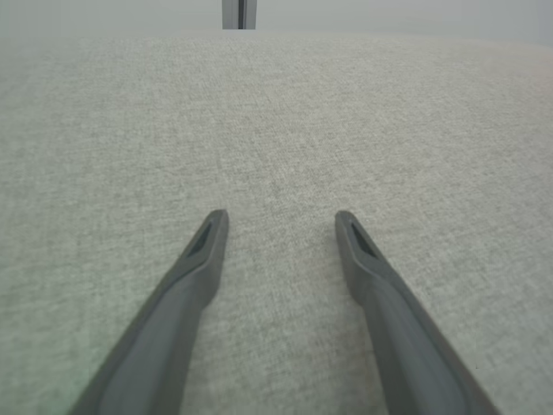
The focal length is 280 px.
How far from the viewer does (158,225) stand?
102 millimetres

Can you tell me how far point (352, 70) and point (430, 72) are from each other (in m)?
0.070

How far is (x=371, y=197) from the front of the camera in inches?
4.64

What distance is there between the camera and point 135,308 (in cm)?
8.4

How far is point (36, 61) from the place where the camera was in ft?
0.590

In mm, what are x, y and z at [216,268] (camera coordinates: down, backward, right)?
(18, -86, -18)

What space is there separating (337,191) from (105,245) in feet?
0.287

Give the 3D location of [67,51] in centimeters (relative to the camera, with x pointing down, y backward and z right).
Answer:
(-10.9, -19.4, -14.5)

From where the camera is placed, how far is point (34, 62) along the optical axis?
0.584ft

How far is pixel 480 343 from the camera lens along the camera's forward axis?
0.086 m

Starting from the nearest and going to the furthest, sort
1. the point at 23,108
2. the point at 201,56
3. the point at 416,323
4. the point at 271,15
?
1. the point at 416,323
2. the point at 23,108
3. the point at 201,56
4. the point at 271,15

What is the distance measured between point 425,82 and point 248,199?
0.179m

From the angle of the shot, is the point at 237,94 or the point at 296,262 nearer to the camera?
the point at 296,262

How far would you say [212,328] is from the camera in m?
0.083

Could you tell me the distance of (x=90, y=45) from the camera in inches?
7.92

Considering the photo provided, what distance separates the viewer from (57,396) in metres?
0.070

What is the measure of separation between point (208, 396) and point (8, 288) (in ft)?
0.223

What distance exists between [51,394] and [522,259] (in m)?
0.160

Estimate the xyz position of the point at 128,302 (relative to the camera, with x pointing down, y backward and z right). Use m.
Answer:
(0.028, -0.085, -0.043)

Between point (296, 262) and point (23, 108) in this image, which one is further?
point (23, 108)

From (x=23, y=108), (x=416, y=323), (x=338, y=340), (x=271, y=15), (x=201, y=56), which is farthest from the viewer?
(x=271, y=15)

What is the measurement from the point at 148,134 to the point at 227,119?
0.038 m

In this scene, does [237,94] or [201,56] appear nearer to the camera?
[237,94]
